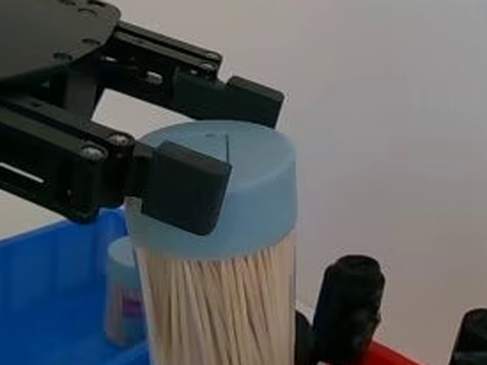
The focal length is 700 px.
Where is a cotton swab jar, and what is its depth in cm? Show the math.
Pixel: (218, 291)
Opposite edges: (140, 271), (293, 271)
Apparent size = 293 − 140 = 153 px
Real size ≈ 4.3 cm
Distance from the camera = focal length × real size ÷ apparent size = 700 × 4.3 ÷ 153 = 19.7 cm
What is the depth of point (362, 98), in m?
0.59
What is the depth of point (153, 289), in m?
0.19
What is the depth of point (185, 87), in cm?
22.1
